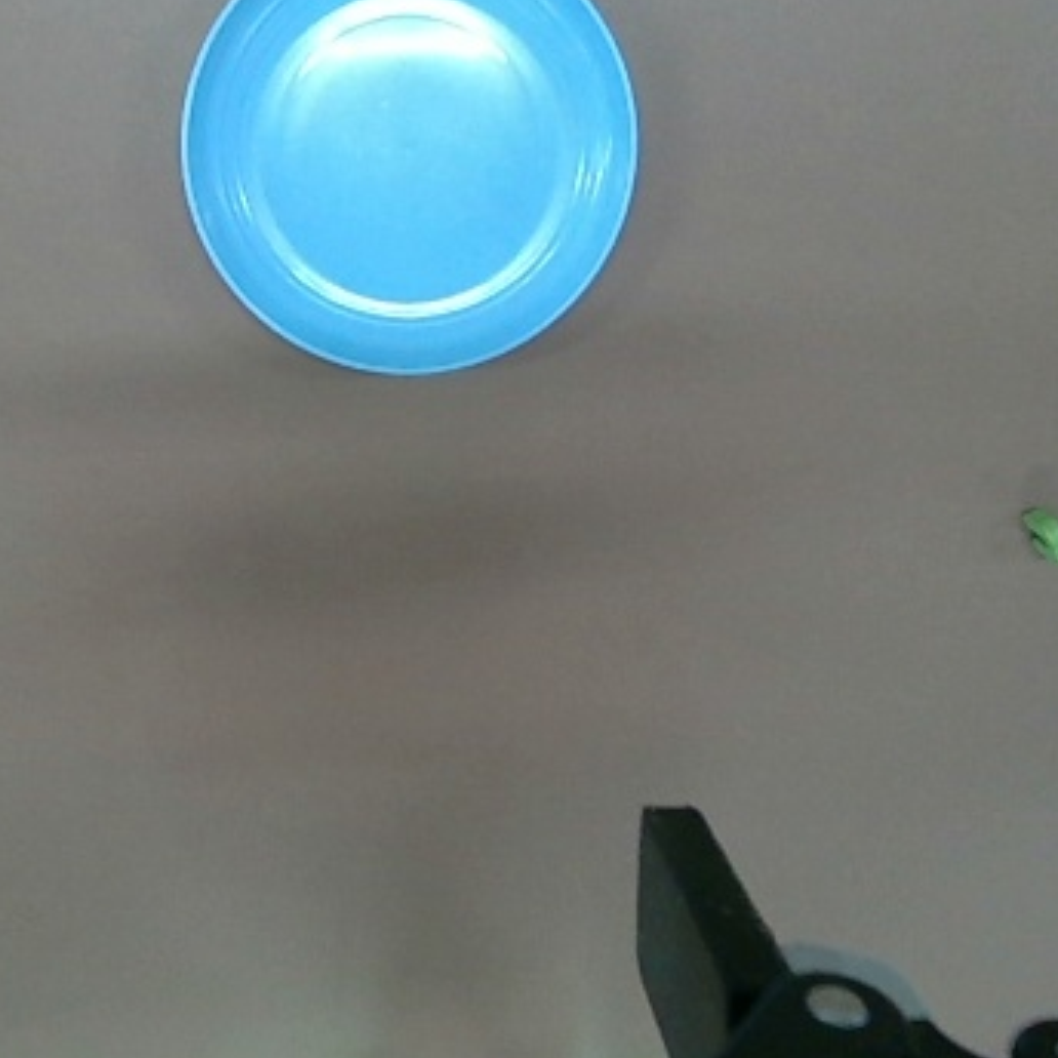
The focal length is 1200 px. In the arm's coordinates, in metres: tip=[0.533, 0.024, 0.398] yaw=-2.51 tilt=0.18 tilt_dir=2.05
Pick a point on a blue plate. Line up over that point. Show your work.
Blue plate: at (407, 161)
Where the gripper would land: (366, 291)
Offset right in the image ≈ 0.019 m
Offset up in the image ≈ 0.058 m
Image right, in the arm's axes = (cos(yaw), sin(yaw)) = (cos(-2.51), sin(-2.51)) = (-0.807, -0.590)
Image up, in the arm's axes = (-sin(yaw), cos(yaw)) = (0.590, -0.807)
Move = offset right * image right + offset up * image up = 0.019 * (-0.807, -0.590) + 0.058 * (0.590, -0.807) = (0.019, -0.058) m
Target = tip + move = (0.533, 0.024) + (0.019, -0.058) = (0.552, -0.034) m
Length of the move = sqrt(0.019^2 + (-0.058)^2) = 0.061 m
Already lined up (within 0.02 m)? 0.061 >= 0.02, so no
